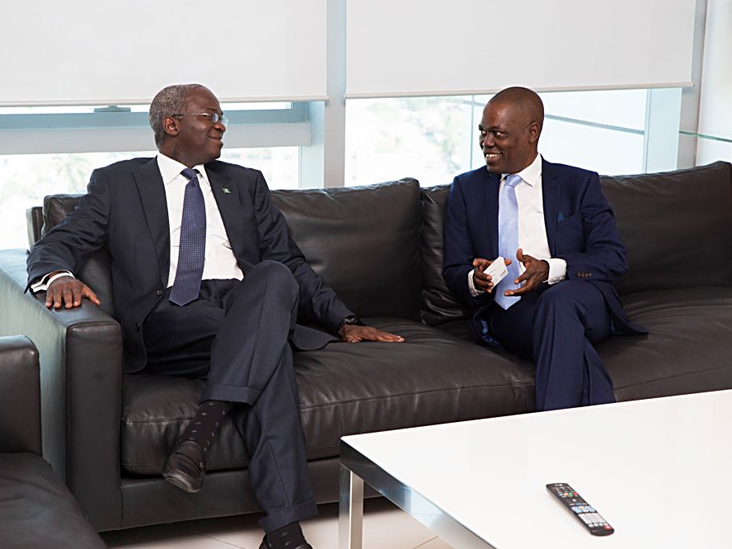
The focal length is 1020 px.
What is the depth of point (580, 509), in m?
1.928
